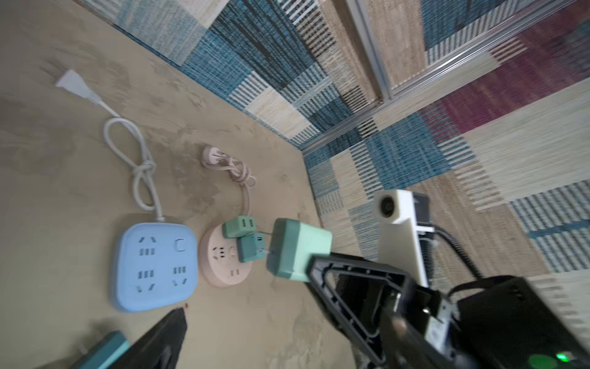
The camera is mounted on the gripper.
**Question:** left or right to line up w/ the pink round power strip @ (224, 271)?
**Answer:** left

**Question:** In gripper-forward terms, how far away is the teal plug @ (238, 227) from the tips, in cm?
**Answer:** 21.2 cm

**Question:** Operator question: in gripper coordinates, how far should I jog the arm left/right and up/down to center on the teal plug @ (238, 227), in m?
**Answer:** 0.071 m to the left and 0.134 m down

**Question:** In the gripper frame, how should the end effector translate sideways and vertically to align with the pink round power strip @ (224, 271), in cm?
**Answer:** 9.4 cm to the left and 19.2 cm down

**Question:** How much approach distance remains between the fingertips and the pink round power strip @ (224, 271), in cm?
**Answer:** 18.1 cm

